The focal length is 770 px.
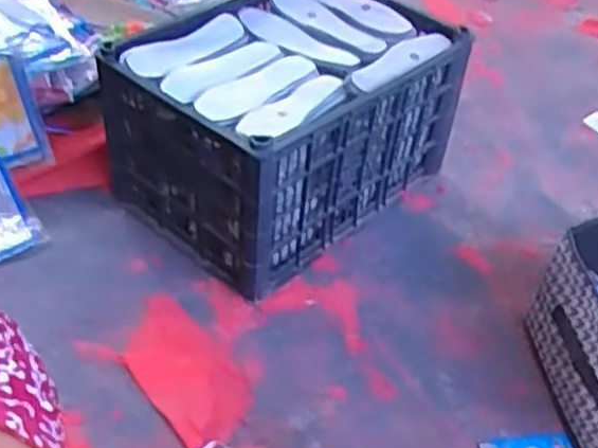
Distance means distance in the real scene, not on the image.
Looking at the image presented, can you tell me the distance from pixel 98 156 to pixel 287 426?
613 millimetres

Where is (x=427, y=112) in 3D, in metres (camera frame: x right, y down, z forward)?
(0.210, -0.182, 1.263)

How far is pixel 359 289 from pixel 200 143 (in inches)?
13.63

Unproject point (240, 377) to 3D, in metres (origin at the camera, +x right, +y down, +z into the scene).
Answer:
(-0.077, 0.204, 1.029)

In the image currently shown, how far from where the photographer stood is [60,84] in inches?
58.75

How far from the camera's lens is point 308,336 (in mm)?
1097

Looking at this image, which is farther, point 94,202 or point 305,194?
point 94,202

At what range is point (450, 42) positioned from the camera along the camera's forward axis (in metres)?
1.212

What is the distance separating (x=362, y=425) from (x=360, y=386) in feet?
0.179

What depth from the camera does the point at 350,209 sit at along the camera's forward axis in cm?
125.6

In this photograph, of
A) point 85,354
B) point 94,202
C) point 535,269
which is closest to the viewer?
point 85,354

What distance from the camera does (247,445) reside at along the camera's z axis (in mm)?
977

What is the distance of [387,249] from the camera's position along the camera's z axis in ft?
4.221

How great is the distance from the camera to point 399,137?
1.237 meters

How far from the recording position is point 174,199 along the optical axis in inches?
47.55

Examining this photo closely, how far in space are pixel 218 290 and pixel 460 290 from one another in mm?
385

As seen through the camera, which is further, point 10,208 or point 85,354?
point 10,208

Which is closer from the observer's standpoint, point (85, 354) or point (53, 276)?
point (85, 354)

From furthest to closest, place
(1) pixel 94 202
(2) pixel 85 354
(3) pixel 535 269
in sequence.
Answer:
(1) pixel 94 202, (3) pixel 535 269, (2) pixel 85 354

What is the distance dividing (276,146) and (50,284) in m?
0.466

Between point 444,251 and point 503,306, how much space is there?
163mm

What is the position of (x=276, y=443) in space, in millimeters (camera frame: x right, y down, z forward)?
(-28, 280, 986)

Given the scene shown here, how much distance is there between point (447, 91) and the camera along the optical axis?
4.167ft
